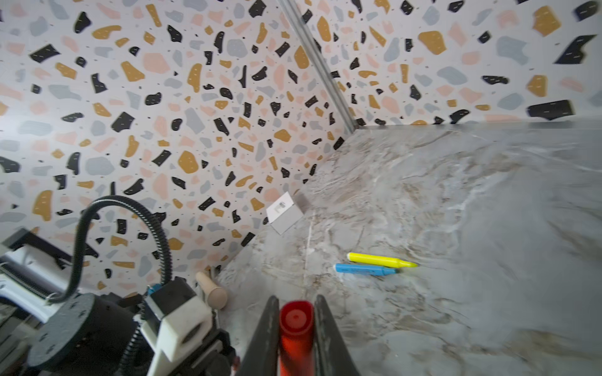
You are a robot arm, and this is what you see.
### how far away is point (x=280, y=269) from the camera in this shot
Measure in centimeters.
52.6 cm

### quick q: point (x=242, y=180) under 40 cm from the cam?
No

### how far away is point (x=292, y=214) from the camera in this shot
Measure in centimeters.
61.2 cm

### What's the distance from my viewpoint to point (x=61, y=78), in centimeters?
51.3 cm

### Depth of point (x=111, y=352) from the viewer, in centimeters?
20.1 cm

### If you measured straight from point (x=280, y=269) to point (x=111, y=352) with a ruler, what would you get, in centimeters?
35.5 cm

